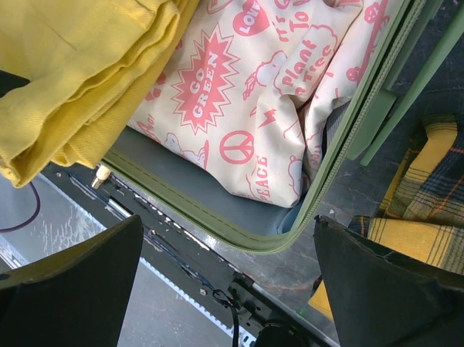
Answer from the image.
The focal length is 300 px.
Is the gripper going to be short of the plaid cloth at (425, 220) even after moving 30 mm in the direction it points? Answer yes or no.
Yes.
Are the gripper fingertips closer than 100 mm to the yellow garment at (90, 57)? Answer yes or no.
No.
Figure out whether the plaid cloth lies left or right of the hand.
right
